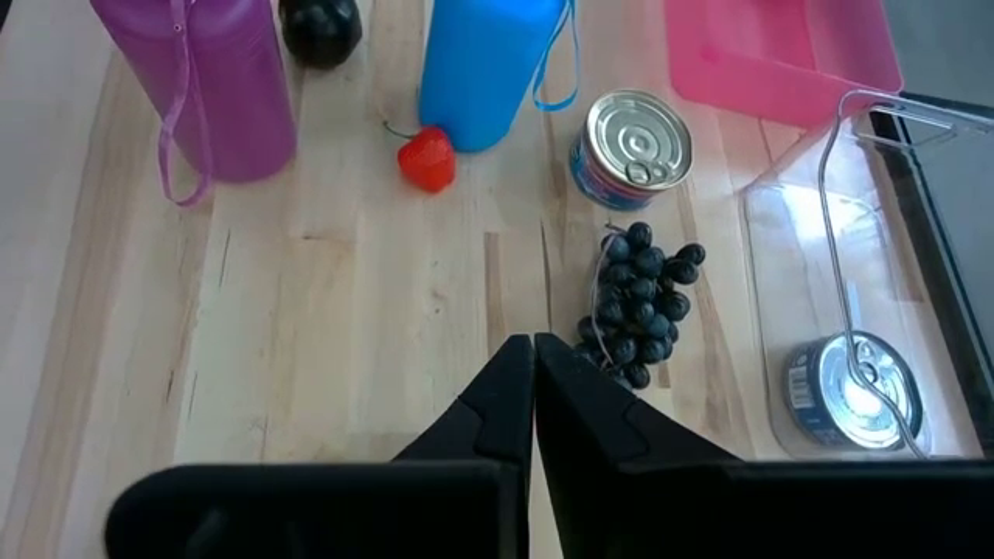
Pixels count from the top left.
**Question:** Which half of the photo, right or left, would you crop off to get rid of the bottle at x=198, y=45?
**Answer:** Left

**Question:** Suppose the small red fruit at x=426, y=157 stays put and the bottle at x=198, y=45 gets nudged toward it. Seen from the camera, does the bottle at x=198, y=45 slide right or left?
**Answer:** Right

**Question:** Suppose a lens blur is added that grows stronger with distance from the camera. Which of the bottle at x=198, y=45 or the small red fruit at x=426, y=157 would be less blurred?
**Answer:** The bottle

**Question:** If the gripper always grabs whichever remaining object is closest to the camera, would it grab the bottle at x=198, y=45 later than the small red fruit at x=426, y=157?
**Answer:** No

